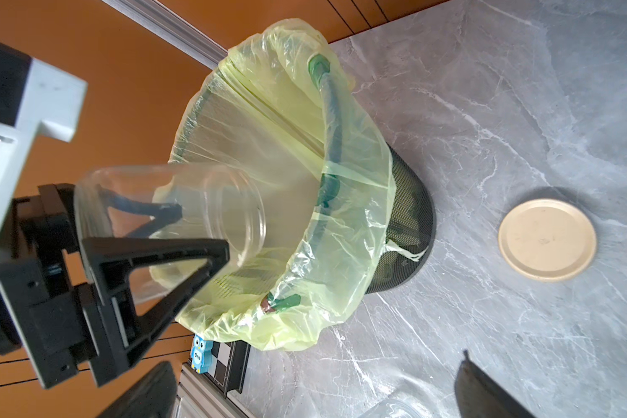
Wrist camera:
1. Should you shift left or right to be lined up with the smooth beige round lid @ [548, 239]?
Right
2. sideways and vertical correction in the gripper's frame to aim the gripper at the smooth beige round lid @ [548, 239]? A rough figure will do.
Right: 24 cm, down: 6 cm
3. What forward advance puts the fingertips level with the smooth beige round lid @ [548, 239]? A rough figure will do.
Around 19 cm
